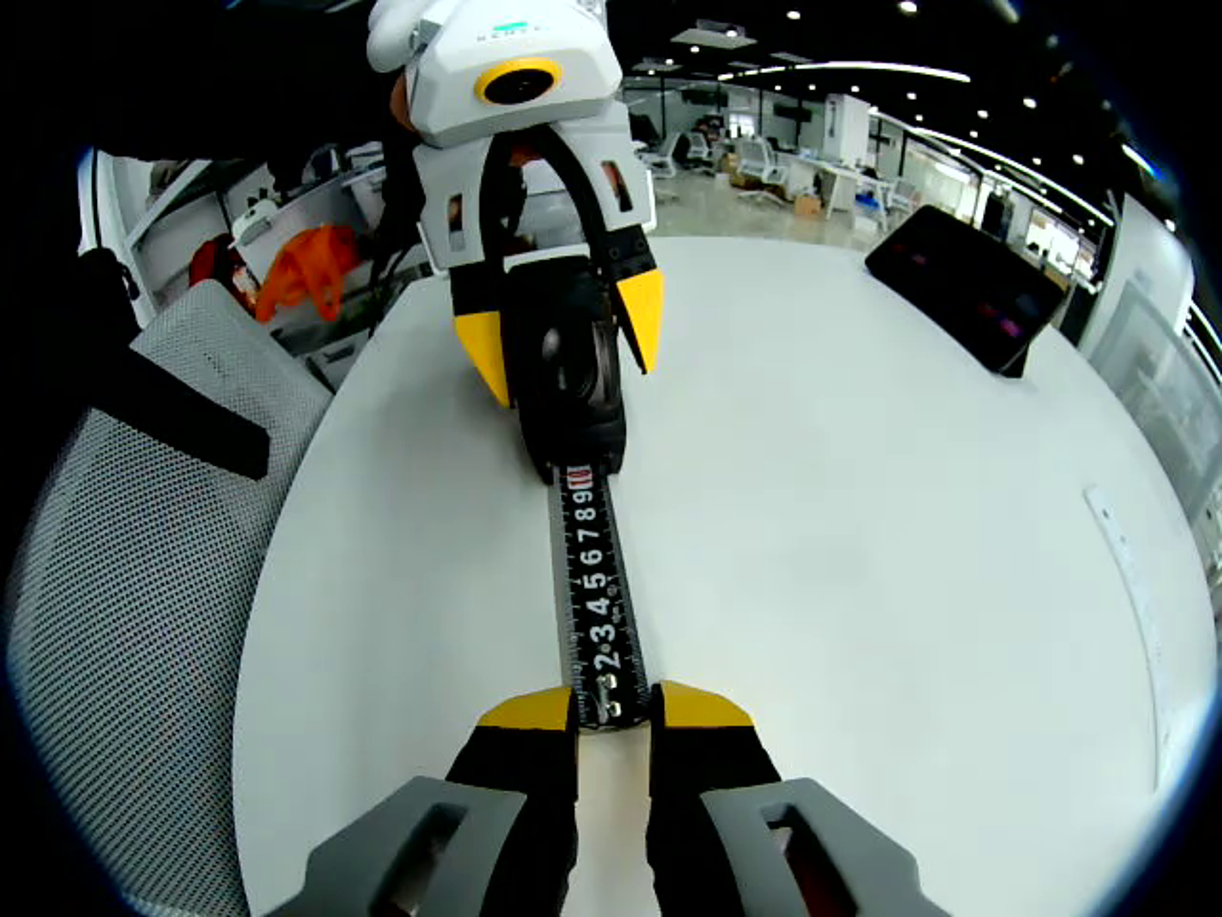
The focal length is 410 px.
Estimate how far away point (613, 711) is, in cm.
11.0
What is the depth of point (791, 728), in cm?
11.4
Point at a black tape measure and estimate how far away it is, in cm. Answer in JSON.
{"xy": [604, 648], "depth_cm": 12.5}
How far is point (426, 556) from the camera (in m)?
0.168
